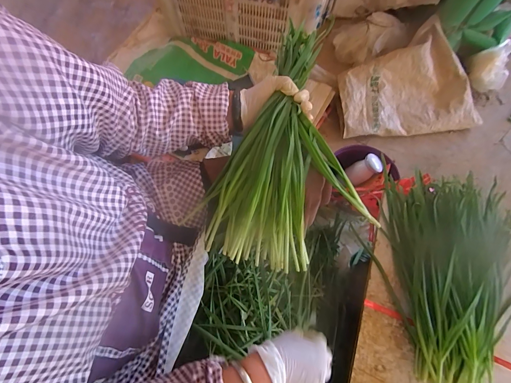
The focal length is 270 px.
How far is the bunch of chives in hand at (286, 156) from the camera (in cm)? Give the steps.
Edges: (291, 22), (291, 268)
Real span: about 41.0 cm
Apparent span = 268 - 22 = 246 px
Distance = focal length * real span / apparent span = 270 * 41.0 / 246 = 45.0 cm
